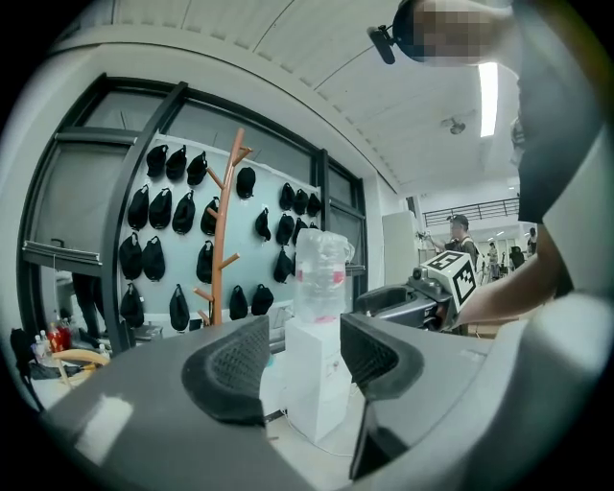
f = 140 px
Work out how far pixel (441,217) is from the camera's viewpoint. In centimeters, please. Depth: 501.0 cm.
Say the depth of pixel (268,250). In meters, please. Its depth is about 1.167 m.
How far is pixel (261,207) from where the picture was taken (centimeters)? 115.6 cm, roughly.
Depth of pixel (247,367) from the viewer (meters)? It's roughly 0.068 m from the lens.
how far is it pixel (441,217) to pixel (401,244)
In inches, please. Estimated: 230.6 in.
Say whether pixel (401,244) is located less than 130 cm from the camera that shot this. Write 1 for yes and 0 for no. 0
